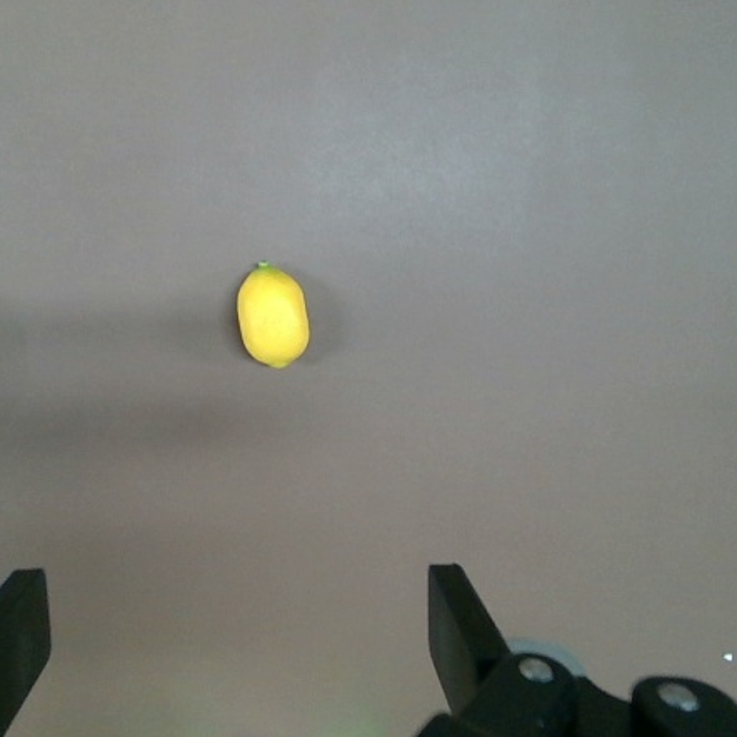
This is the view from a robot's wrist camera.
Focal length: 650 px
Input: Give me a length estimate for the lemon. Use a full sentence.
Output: Lengthwise, the lemon comes in at around 92 mm.
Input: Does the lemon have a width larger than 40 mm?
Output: Yes.
